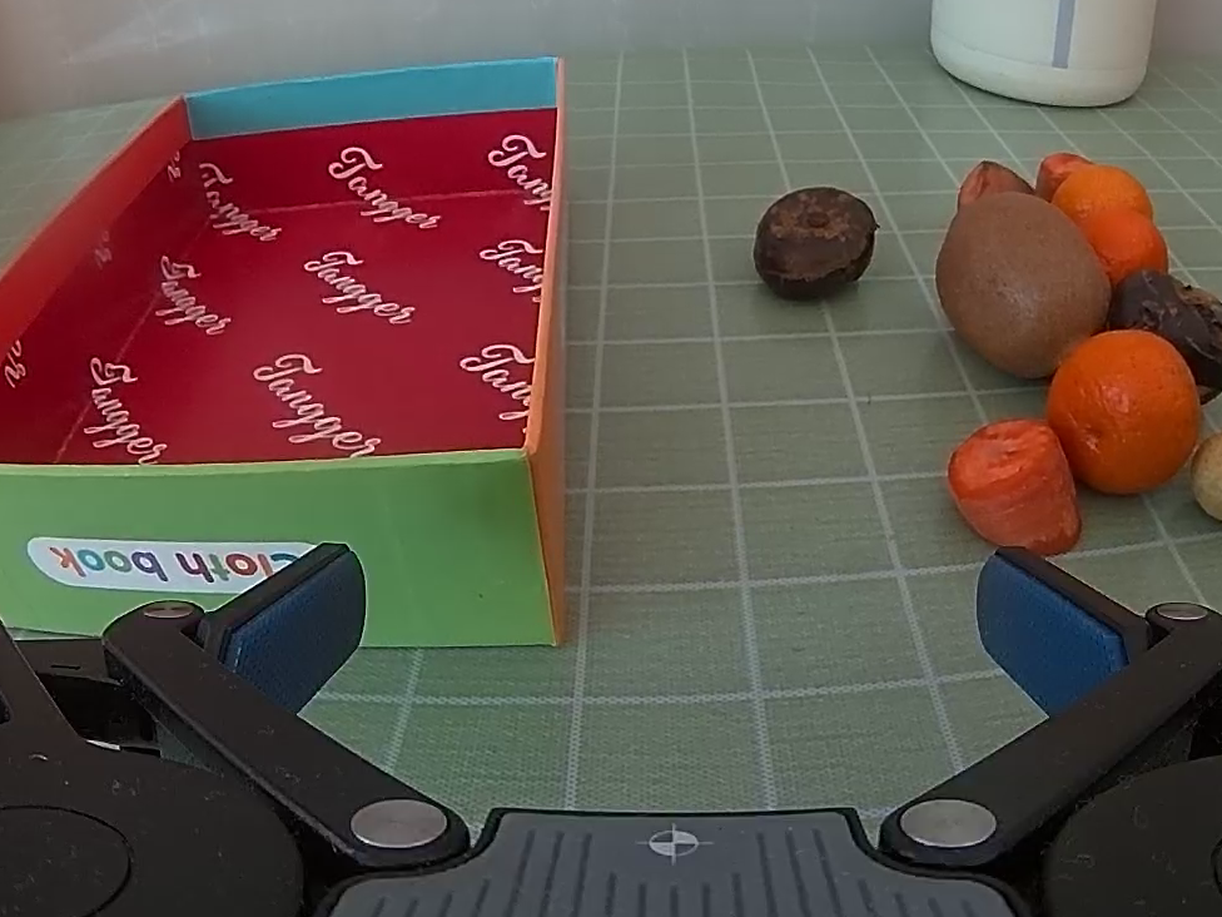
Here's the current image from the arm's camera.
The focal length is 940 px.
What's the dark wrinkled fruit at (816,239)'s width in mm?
39 millimetres
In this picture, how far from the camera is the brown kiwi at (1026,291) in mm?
253 millimetres
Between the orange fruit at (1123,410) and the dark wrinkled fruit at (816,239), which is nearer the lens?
The orange fruit
